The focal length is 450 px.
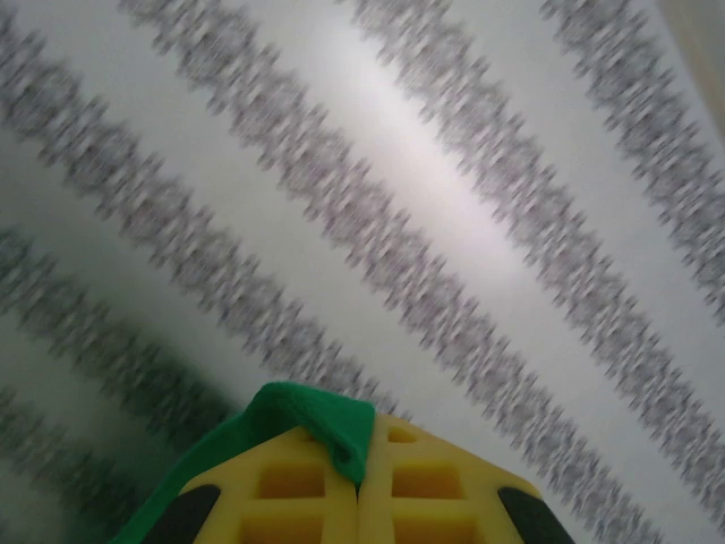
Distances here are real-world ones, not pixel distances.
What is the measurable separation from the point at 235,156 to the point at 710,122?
45.2 centimetres

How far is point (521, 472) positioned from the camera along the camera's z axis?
532mm

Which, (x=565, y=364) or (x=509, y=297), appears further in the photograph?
(x=565, y=364)

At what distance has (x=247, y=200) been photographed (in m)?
0.398

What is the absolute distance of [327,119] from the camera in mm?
384

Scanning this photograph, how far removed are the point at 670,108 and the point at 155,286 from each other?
512 mm

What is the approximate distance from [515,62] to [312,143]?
0.632 feet

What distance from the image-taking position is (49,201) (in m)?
0.378

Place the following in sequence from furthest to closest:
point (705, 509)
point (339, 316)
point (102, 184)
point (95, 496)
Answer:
point (705, 509) → point (95, 496) → point (339, 316) → point (102, 184)

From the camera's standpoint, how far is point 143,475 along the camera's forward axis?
1.548 ft

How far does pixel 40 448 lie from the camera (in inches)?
17.66

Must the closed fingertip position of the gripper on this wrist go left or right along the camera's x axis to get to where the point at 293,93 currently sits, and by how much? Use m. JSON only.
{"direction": "left", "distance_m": 0.052}

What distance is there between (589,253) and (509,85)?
0.620ft

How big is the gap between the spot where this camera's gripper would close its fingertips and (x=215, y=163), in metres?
0.341

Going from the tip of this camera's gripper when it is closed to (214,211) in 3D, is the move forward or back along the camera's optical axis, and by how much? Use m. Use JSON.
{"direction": "forward", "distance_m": 0.303}

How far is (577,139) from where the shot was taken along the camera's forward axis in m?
0.416

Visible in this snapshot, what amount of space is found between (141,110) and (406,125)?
22.4cm

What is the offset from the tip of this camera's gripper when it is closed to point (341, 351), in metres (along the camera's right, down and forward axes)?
(-0.014, 0.043, 0.361)

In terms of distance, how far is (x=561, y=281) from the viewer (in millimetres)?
460

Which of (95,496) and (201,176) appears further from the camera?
(95,496)

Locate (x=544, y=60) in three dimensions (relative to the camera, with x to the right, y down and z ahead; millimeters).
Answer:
(167, -190, 391)

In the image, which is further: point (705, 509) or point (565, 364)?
point (705, 509)

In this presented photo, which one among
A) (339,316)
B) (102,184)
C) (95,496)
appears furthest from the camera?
(95,496)

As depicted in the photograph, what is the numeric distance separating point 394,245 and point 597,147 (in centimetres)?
21.4

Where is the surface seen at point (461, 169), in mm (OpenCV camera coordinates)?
(99, -98, 412)

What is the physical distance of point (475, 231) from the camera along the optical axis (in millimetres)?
433

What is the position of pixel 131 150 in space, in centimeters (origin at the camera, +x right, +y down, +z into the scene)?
(-18.8, -10.6, 37.3)
